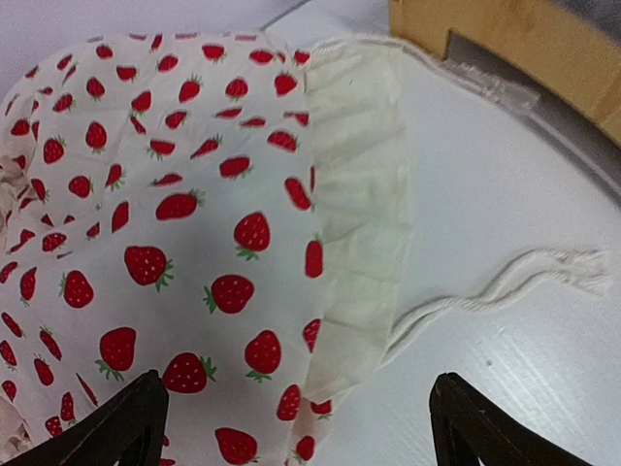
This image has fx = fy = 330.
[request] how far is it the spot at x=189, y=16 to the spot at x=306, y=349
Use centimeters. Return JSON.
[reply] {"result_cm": 32.8}
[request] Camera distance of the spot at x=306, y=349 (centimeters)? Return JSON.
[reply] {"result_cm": 14.1}
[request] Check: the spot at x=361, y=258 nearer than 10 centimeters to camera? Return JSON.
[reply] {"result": false}
